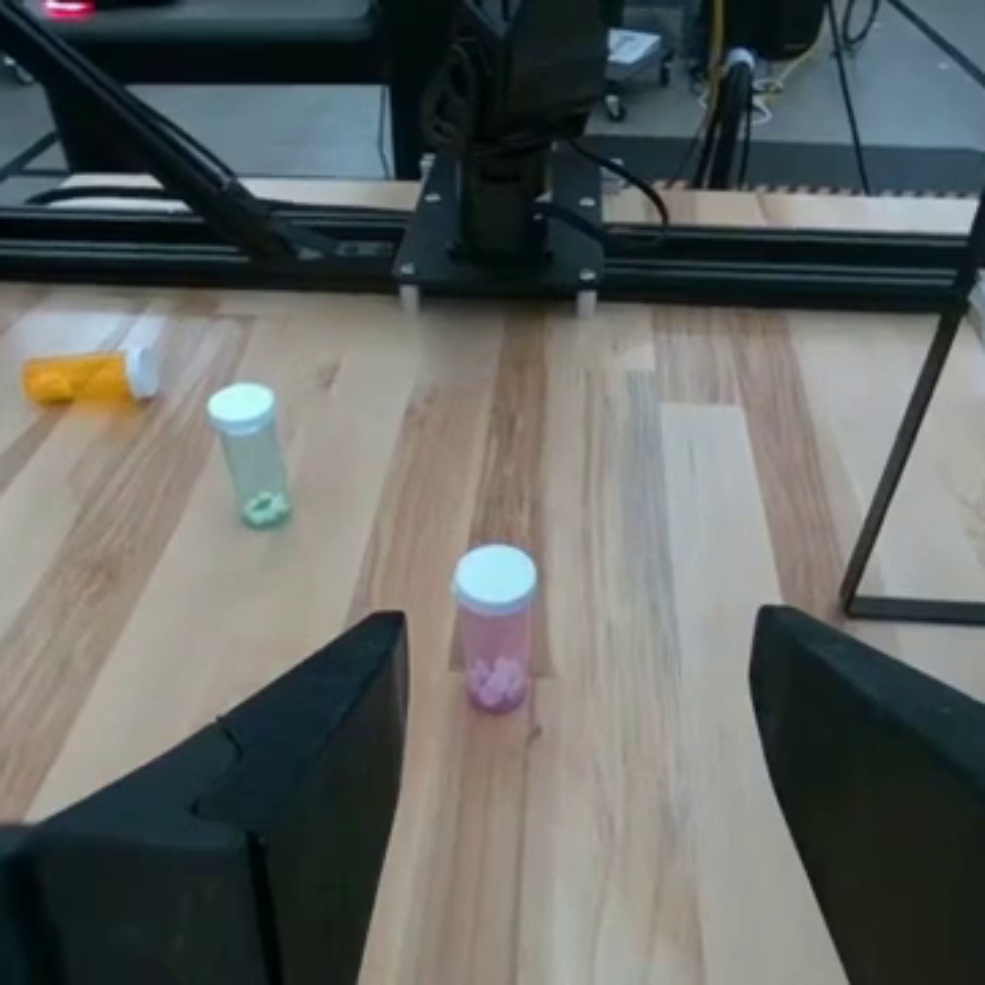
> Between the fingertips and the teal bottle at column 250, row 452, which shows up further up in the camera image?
The teal bottle at column 250, row 452
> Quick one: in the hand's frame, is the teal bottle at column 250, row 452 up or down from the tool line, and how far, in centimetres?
Down: 5.7 cm
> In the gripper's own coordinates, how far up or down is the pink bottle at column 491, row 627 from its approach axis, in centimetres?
Down: 8.6 cm
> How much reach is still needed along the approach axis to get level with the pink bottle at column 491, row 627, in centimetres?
15.9 cm
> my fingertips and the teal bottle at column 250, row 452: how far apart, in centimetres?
28.6 cm
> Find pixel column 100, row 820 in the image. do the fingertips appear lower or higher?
Higher
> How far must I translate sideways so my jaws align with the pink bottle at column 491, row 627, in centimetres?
Left: 1.4 cm
